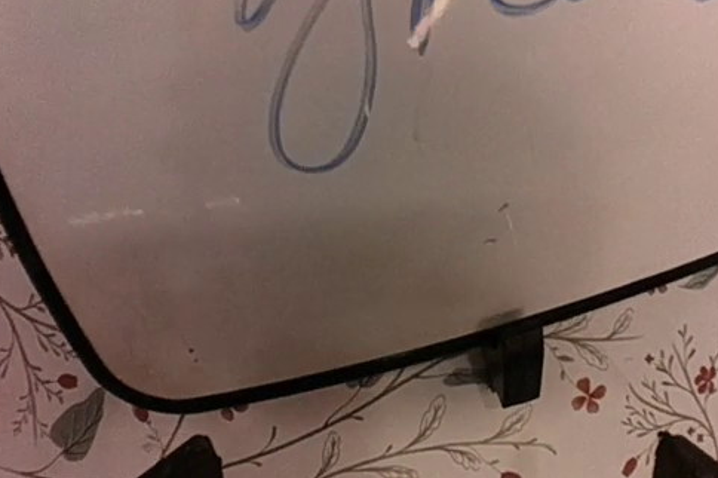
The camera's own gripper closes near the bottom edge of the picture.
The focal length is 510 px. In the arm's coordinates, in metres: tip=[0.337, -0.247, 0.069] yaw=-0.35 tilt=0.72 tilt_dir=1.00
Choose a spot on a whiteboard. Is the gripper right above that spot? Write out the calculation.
Whiteboard: at (319, 118)
Where the gripper would land: (397, 420)
Gap right in the picture ≈ -0.026 m
Gap up in the picture ≈ 0.070 m
Picture right, in the arm's axes = (cos(yaw), sin(yaw)) = (cos(-0.35), sin(-0.35)) = (0.939, -0.343)
Picture up, in the arm's axes = (-sin(yaw), cos(yaw)) = (0.343, 0.939)
Move = gap right × picture right + gap up × picture up = -0.026 × (0.939, -0.343) + 0.070 × (0.343, 0.939) = (0.000, 0.075) m
New position = tip + move = (0.337, -0.247) + (0.000, 0.075) = (0.337, -0.172) m
Length of the move = √(0.000² + 0.075²) = 0.075 m
Lined up (within 0.02 m)? 0.075 ≥ 0.02, so no
